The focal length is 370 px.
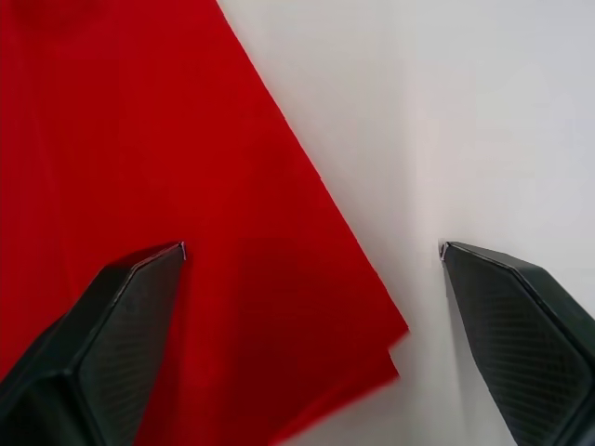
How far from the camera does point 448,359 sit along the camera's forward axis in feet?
0.312

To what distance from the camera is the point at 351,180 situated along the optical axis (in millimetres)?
110

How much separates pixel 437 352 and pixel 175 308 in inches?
2.78

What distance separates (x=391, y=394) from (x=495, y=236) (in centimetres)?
5.2

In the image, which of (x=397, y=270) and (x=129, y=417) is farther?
(x=397, y=270)

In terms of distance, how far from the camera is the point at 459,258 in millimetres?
91

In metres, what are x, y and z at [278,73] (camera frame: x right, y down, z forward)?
(-0.007, -0.050, 0.126)

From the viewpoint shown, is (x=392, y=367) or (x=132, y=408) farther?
(x=392, y=367)

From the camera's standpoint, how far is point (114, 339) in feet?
0.205

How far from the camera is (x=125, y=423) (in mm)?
64

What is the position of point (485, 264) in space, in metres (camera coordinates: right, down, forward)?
(0.041, 0.010, 0.079)

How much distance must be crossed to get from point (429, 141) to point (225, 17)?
0.092m

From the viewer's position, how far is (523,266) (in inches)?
2.85

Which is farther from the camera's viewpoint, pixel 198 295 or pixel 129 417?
pixel 198 295

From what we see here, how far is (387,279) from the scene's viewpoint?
0.102 meters

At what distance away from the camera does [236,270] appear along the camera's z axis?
0.102 metres

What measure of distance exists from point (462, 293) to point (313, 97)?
0.076 m

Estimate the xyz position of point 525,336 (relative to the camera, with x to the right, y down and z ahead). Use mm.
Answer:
(42, 22, 67)

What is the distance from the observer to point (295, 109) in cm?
12.0

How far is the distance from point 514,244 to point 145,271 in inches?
3.75

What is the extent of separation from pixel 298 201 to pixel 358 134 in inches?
1.12
